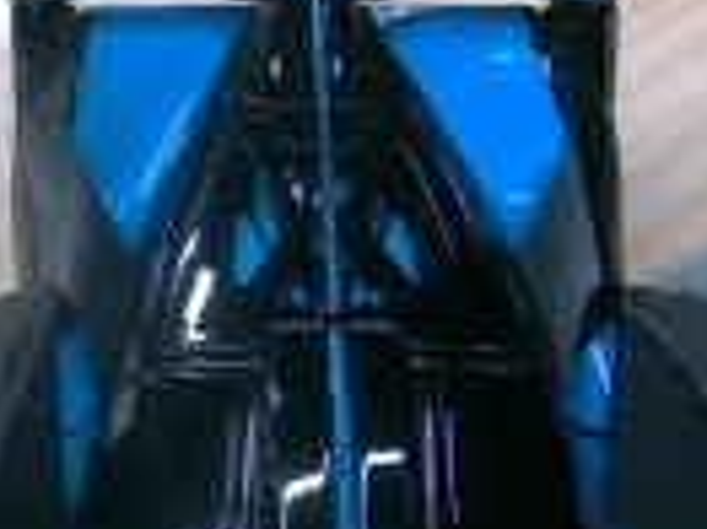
**Looking at this photo, what's the depth of the spot at (x=170, y=412) (centimeters)? A rough figure will do. Don't use digits.**
Nine centimetres.

**I'm trying to figure out how much farther back the spot at (x=488, y=83) is than the spot at (x=256, y=412). Any idea (centimeters)? A rough figure will do. Don't use digits.**
Three centimetres.

**Given the toy car near (x=310, y=472) and the spot at (x=466, y=56), return the one closer to the camera.**
The toy car near (x=310, y=472).

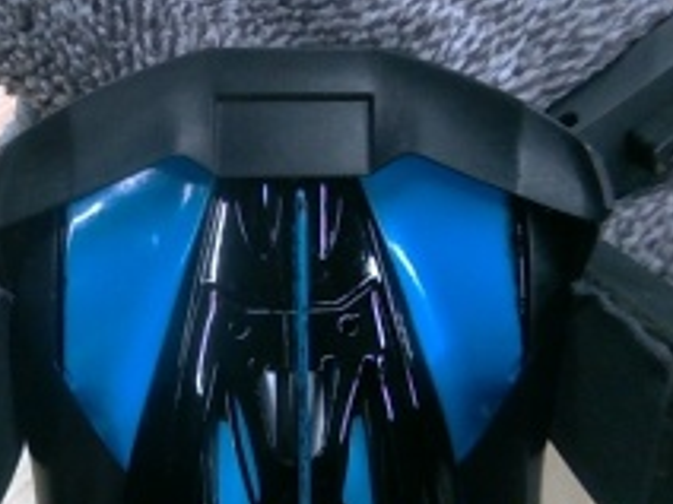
**Looking at this photo, what's the depth of the blue toy car near (x=299, y=362) (centimeters)? A rough figure will do. Don't use digits.**
Seven centimetres.

**I'm trying to figure out how much farther back the spot at (x=509, y=64) is than the spot at (x=388, y=413). Any idea (centimeters)? A rough figure will do. Don't use digits.**
Four centimetres.

**Given the spot at (x=417, y=4) and the spot at (x=287, y=223), return the one closer to the camera.**
The spot at (x=287, y=223).

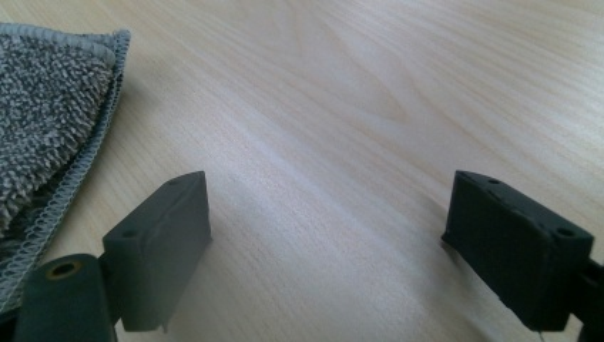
**Looking at this photo, what's the depth of the cloth near (x=50, y=107) (centimeters)? A rough figure will do. Don't use digits.**
Ten centimetres.

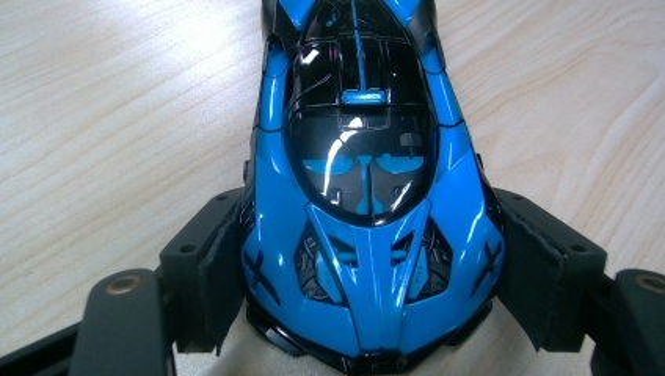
**Looking at this photo, what's the depth of the spot at (x=330, y=107) (centimeters)? A rough figure will do. Don't use digits.**
Eight centimetres.

